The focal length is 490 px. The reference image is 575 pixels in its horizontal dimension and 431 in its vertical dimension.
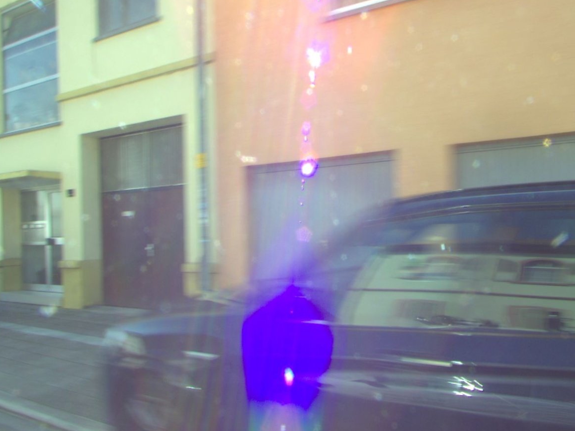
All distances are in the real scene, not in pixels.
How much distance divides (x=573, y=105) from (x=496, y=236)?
13.1ft

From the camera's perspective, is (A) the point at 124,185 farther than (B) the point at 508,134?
Yes

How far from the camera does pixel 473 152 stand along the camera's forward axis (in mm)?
5862

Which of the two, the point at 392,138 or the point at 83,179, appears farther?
the point at 83,179

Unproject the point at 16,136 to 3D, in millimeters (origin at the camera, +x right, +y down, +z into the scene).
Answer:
(-5713, -1605, 10449)

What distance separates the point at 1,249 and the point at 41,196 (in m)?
1.50

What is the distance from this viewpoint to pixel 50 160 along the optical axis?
9819 millimetres

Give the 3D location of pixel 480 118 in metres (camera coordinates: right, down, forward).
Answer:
(2.22, -1.06, 5.63)

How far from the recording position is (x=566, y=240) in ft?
5.60

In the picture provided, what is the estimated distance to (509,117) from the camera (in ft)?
17.9

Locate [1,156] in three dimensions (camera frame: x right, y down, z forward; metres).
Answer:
(-6.26, -1.23, 10.80)

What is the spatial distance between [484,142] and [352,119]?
169 cm

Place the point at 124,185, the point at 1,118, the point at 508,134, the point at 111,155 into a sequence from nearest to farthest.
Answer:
the point at 508,134 → the point at 124,185 → the point at 111,155 → the point at 1,118

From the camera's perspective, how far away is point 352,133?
642 centimetres

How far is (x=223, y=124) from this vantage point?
7548 mm

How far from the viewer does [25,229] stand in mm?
11014

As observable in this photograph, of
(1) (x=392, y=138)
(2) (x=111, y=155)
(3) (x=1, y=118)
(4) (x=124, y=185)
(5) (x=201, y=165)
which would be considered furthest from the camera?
(3) (x=1, y=118)

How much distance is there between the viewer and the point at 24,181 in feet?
32.4

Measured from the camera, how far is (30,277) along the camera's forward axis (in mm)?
11269

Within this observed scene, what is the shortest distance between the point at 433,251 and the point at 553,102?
4186 mm

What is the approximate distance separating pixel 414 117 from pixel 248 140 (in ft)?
8.16

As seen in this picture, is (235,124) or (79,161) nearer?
(235,124)

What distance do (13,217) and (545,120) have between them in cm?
1064
